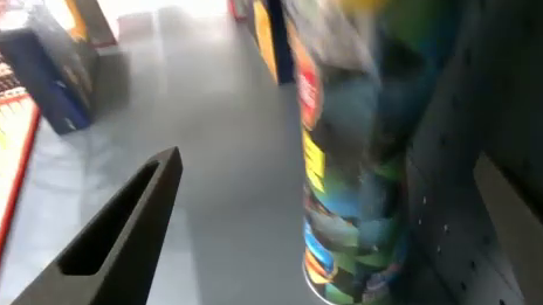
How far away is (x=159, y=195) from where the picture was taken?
0.11m

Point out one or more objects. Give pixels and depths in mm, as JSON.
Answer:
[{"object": "small green chip can", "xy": [358, 196], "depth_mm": 153}]

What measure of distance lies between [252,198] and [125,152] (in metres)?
0.14

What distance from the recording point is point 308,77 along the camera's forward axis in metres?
0.12

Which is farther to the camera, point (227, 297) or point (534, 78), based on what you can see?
point (227, 297)

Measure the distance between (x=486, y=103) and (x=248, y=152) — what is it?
227mm

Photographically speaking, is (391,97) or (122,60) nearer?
(391,97)

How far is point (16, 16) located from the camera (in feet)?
1.12

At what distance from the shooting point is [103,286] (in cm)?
7.6

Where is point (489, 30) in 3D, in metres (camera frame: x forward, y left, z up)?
(0.146, -0.086, 0.048)

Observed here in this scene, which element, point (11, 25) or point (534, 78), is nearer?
point (534, 78)

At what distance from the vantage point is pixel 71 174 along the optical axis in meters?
0.35

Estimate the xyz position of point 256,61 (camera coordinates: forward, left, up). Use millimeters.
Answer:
(459, 16, 107)

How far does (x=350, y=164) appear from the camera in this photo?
14.0 centimetres

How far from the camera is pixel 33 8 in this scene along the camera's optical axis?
354 millimetres

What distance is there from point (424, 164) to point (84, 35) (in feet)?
1.40

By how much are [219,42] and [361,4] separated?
0.42 metres

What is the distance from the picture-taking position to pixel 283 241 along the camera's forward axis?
282 mm
